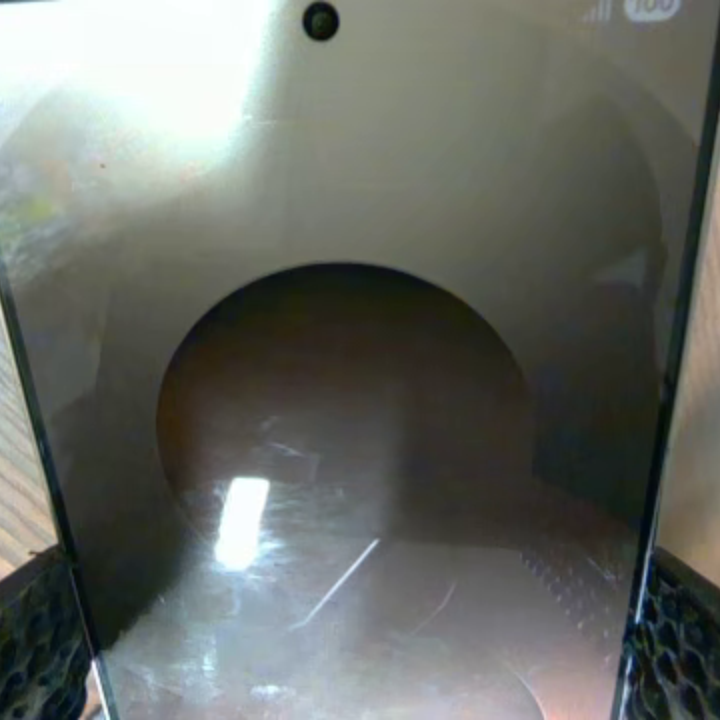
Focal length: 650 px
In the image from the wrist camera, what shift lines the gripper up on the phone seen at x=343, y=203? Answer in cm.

0.1 cm to the right; 5.7 cm up

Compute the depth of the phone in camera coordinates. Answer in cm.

about 7.0 cm

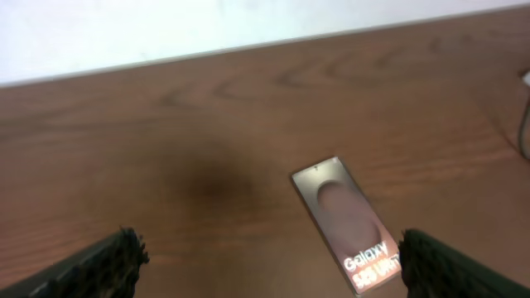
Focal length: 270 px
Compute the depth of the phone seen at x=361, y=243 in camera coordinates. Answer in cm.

about 32.4 cm

